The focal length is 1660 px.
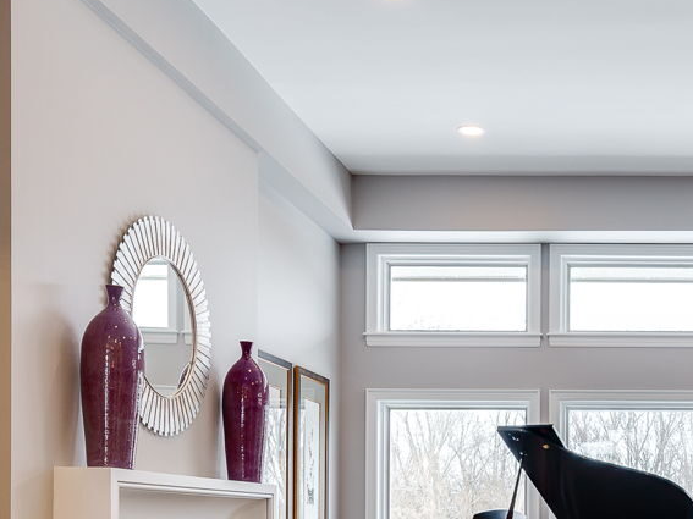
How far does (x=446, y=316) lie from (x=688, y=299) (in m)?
1.68

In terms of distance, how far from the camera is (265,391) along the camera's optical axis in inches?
309

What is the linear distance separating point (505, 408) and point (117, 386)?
6062 millimetres

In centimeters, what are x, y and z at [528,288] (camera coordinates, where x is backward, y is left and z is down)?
(-1166, -127, 21)

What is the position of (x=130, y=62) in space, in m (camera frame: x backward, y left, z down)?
(-6.63, 0.87, -0.79)

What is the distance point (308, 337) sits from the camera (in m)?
10.7

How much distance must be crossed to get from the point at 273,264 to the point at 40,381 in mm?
4218

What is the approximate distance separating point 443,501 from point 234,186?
4080 mm

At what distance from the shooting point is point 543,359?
11.6 meters

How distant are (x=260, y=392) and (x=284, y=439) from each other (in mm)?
2263

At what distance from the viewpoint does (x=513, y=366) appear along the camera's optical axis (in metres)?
11.6

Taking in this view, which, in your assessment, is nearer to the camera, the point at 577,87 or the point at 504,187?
the point at 577,87

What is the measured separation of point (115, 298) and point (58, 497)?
2.56ft

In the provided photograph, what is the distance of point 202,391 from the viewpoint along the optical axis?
742 centimetres

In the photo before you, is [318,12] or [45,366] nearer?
[45,366]

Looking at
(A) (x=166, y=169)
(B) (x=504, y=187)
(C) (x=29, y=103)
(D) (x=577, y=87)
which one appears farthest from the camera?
(B) (x=504, y=187)

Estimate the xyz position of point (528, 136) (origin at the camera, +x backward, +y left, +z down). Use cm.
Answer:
(-1019, -110, -75)

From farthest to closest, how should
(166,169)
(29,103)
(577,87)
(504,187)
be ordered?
(504,187) > (577,87) > (166,169) > (29,103)

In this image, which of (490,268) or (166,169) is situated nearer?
(166,169)

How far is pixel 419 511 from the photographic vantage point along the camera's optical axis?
11548 mm

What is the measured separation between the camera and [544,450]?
8.95m

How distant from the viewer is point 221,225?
7.99 m

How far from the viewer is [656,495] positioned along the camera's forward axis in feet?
29.7
